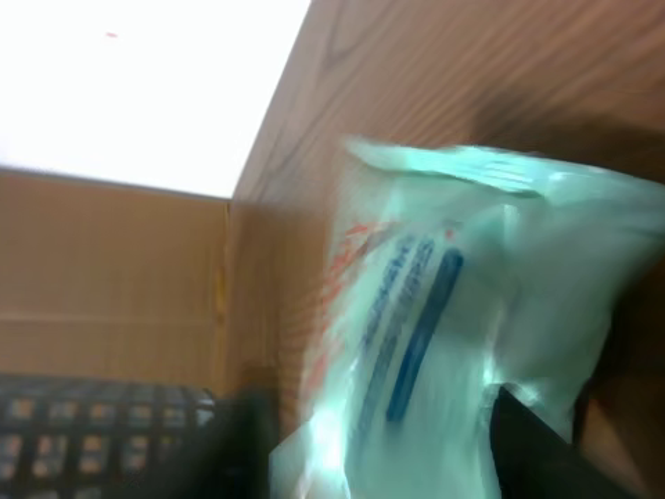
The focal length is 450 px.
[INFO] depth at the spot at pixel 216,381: 69.5 cm.
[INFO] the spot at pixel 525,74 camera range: 13.2 cm.
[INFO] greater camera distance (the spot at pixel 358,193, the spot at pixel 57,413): The spot at pixel 57,413.
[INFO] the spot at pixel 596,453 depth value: 9.7 cm.
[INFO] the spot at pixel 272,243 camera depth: 45.1 cm.
